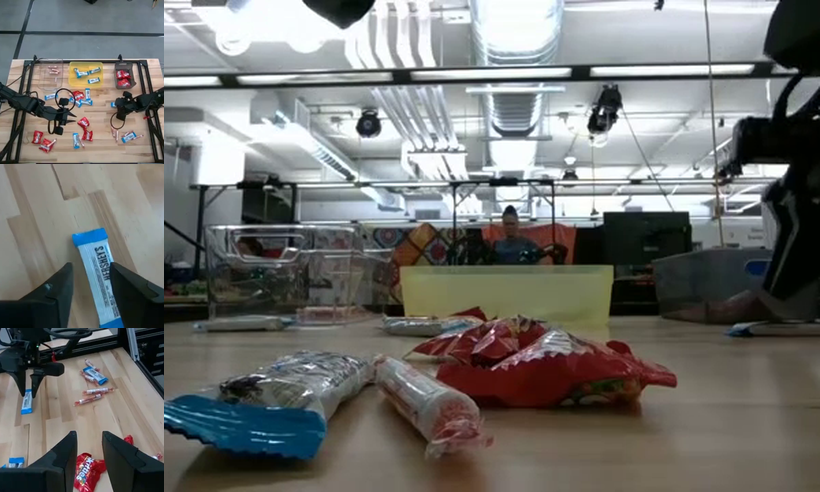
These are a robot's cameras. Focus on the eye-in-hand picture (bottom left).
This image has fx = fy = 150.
**distance gripper fingertips→the red packet near (86, 470) in millimeters?**
200 millimeters

